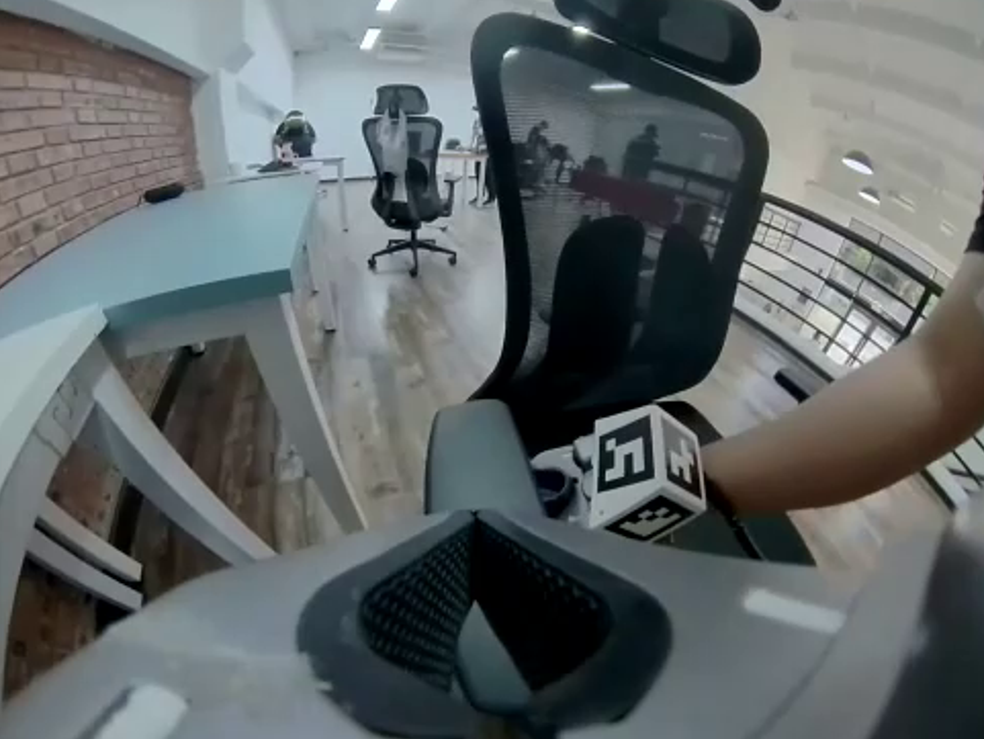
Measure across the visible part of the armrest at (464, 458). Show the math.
Physical size ≈ 8.2 cm
Opposite edges: (426, 458), (528, 458)
Apparent size = 528 − 426 = 102 px
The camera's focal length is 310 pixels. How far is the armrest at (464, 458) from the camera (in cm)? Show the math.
Distance from the camera = focal length × physical size / apparent size = 310 × 8.2 / 102 = 24.9 cm
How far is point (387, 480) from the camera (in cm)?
90.4
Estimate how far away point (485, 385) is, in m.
0.457
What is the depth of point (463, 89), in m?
4.049
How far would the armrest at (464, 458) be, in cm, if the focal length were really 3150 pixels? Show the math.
Distance from the camera = focal length × physical size / apparent size = 3150 × 8.2 / 102 = 253.2 cm
